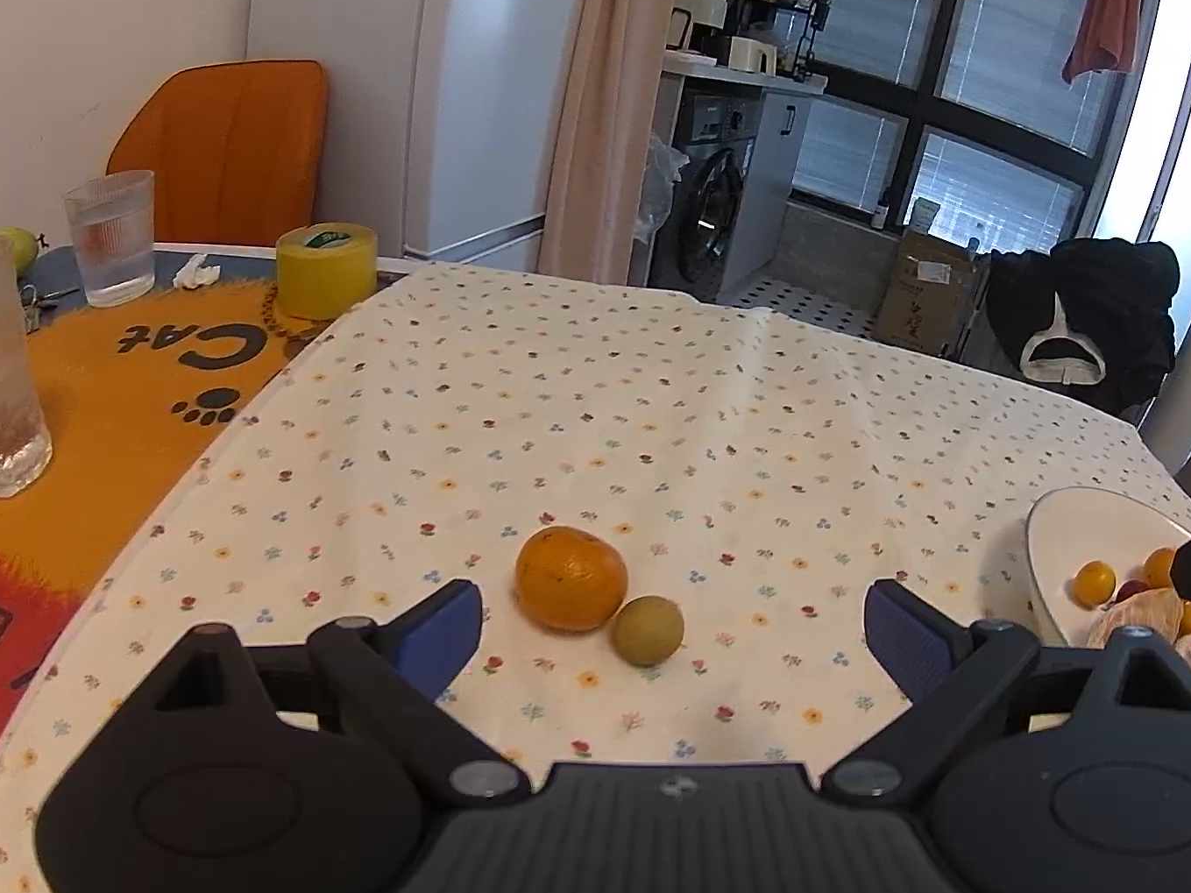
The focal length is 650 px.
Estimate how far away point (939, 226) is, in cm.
258.5
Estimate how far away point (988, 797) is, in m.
0.053
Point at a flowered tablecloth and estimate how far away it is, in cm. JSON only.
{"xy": [640, 418], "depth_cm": 38.8}
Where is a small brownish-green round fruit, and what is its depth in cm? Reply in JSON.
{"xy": [648, 630], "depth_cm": 23.8}
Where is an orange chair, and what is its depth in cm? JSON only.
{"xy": [223, 155], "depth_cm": 80.8}
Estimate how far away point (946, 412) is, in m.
0.483
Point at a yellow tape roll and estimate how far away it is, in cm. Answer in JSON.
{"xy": [326, 269], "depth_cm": 40.4}
